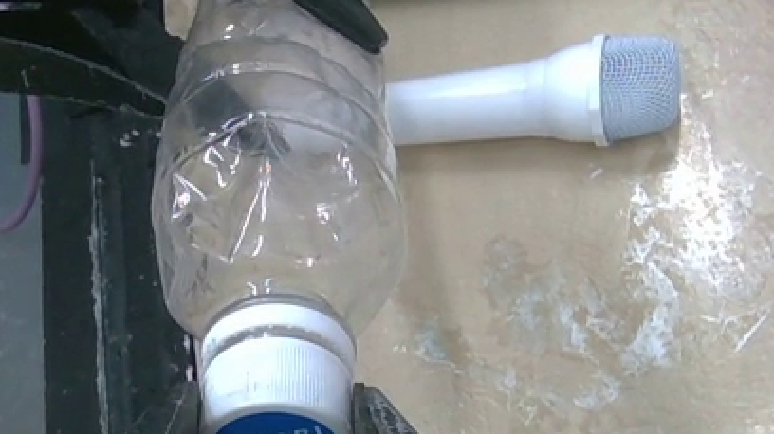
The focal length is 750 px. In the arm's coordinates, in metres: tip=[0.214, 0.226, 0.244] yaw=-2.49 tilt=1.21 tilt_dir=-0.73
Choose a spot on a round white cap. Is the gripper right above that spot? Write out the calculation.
Round white cap: pixel (277, 359)
Spot straight below the gripper: (279, 402)
Offset right in the picture ≈ 0.007 m
Offset up in the picture ≈ 0.006 m
Picture right, in the arm's axes = (cos(yaw), sin(yaw)) = (cos(-2.49), sin(-2.49)) = (-0.795, -0.606)
Picture up, in the arm's axes = (-sin(yaw), cos(yaw)) = (0.606, -0.795)
Move = offset right * picture right + offset up * picture up = 0.007 * (-0.795, -0.606) + 0.006 * (0.606, -0.795) = (-0.002, -0.009) m
New position = tip + move = (0.214, 0.226) + (-0.002, -0.009) = (0.212, 0.217) m
Length of the move = sqrt((-0.002)^2 + (-0.009)^2) = 0.009 m
Lined up (within 0.02 m)? 0.009 < 0.02, so yes
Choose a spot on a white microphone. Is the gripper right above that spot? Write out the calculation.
White microphone: pixel (606, 91)
Spot straight below the gripper: (279, 402)
Offset right in the picture ≈ 0.065 m
Offset up in the picture ≈ 0.156 m
Picture right, in the arm's axes = (cos(yaw), sin(yaw)) = (cos(-2.49), sin(-2.49)) = (-0.795, -0.606)
Picture up, in the arm's axes = (-sin(yaw), cos(yaw)) = (0.606, -0.795)
Move = offset right * picture right + offset up * picture up = 0.065 * (-0.795, -0.606) + 0.156 * (0.606, -0.795) = (0.043, -0.163) m
New position = tip + move = (0.214, 0.226) + (0.043, -0.163) = (0.257, 0.063) m
Length of the move = sqrt(0.043^2 + (-0.163)^2) = 0.169 m
Lined up (within 0.02 m)? 0.169 >= 0.02, so no
